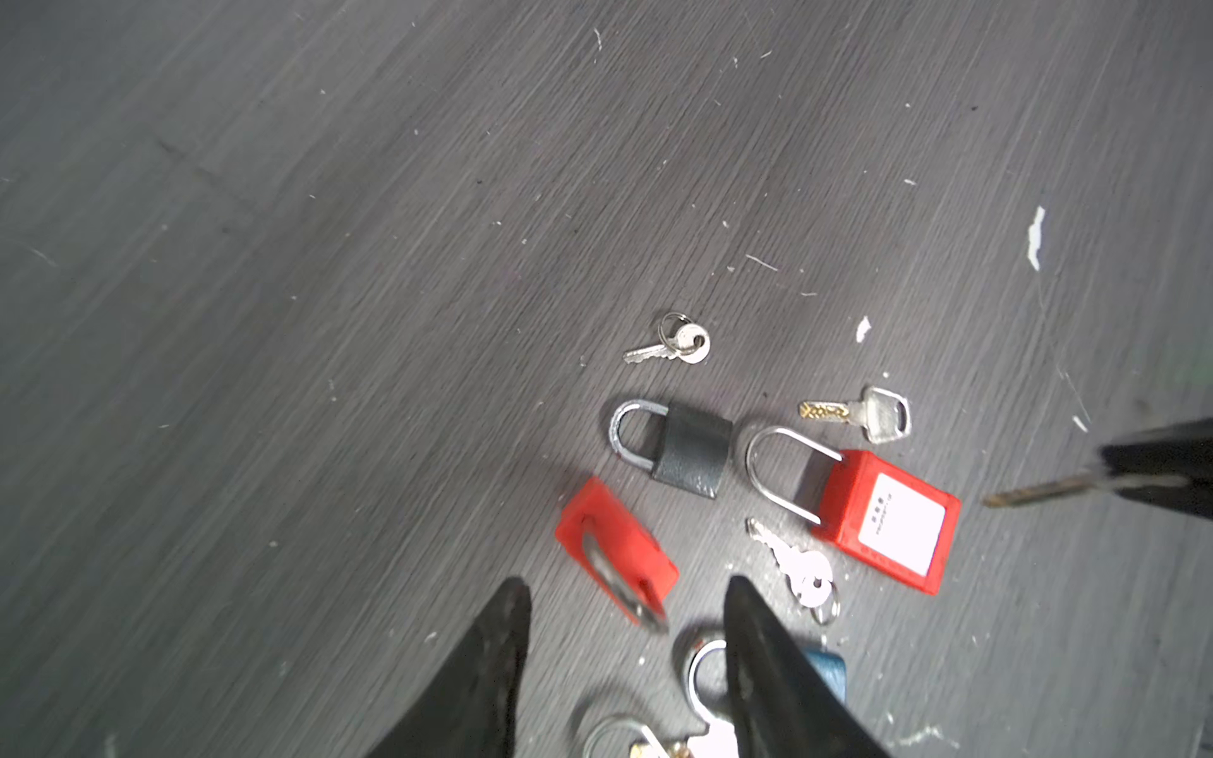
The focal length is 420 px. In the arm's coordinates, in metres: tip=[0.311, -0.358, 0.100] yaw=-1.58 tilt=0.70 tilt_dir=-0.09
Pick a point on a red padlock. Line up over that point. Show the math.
Red padlock: at (625, 559)
Going straight down, the gripper lands at: (604, 541)
Gap right in the image ≈ 0.005 m
Gap up in the image ≈ 0.002 m
Image right, in the arm's axes = (cos(yaw), sin(yaw)) = (cos(-1.58), sin(-1.58)) = (-0.009, -1.000)
Image up, in the arm's axes = (-sin(yaw), cos(yaw)) = (1.000, -0.009)
Move = gap right × image right + gap up × image up = 0.005 × (-0.009, -1.000) + 0.002 × (1.000, -0.009) = (0.002, -0.005) m
Target = tip + move = (0.311, -0.358) + (0.002, -0.005) = (0.313, -0.363) m
Distance to move = √(0.002² + (-0.005)²) = 0.005 m
Lined up before the move (within 0.02 m)? 0.005 < 0.02, so yes
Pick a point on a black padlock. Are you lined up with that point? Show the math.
Black padlock: at (697, 435)
Going straight down, the gripper lands at: (604, 541)
Gap right in the image ≈ 0.039 m
Gap up in the image ≈ 0.040 m
Image right, in the arm's axes = (cos(yaw), sin(yaw)) = (cos(-1.58), sin(-1.58)) = (-0.009, -1.000)
Image up, in the arm's axes = (-sin(yaw), cos(yaw)) = (1.000, -0.009)
Move = gap right × image right + gap up × image up = 0.039 × (-0.009, -1.000) + 0.040 × (1.000, -0.009) = (0.040, -0.039) m
Target = tip + move = (0.311, -0.358) + (0.040, -0.039) = (0.351, -0.397) m
Distance to move = √(0.040² + (-0.039)²) = 0.056 m
Lined up (within 0.02 m)? 0.056 ≥ 0.02, so no
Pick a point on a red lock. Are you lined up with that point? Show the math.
Red lock: at (886, 517)
Going straight down, the gripper lands at: (604, 541)
Gap right in the image ≈ 0.112 m
Gap up in the image ≈ 0.010 m
Image right, in the arm's axes = (cos(yaw), sin(yaw)) = (cos(-1.58), sin(-1.58)) = (-0.009, -1.000)
Image up, in the arm's axes = (-sin(yaw), cos(yaw)) = (1.000, -0.009)
Move = gap right × image right + gap up × image up = 0.112 × (-0.009, -1.000) + 0.010 × (1.000, -0.009) = (0.009, -0.112) m
Target = tip + move = (0.311, -0.358) + (0.009, -0.112) = (0.320, -0.470) m
Distance to move = √(0.009² + (-0.112)²) = 0.112 m
Lined up (within 0.02 m)? 0.112 ≥ 0.02, so no
